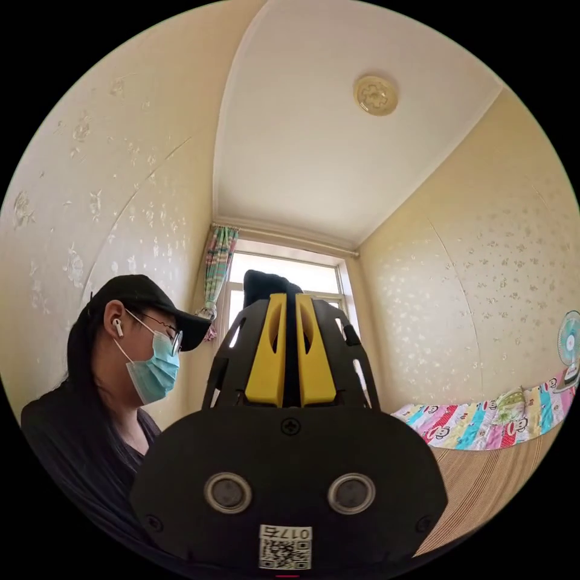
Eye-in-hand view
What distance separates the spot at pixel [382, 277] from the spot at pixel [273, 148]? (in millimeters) 2257 millimeters
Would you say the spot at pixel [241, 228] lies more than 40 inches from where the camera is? Yes
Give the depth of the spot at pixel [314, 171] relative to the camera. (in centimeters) 169.9 centimeters
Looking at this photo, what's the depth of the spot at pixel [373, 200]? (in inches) 79.1 inches
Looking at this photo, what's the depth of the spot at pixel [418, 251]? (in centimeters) 174.3 centimeters
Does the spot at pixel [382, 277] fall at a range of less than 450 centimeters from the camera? Yes
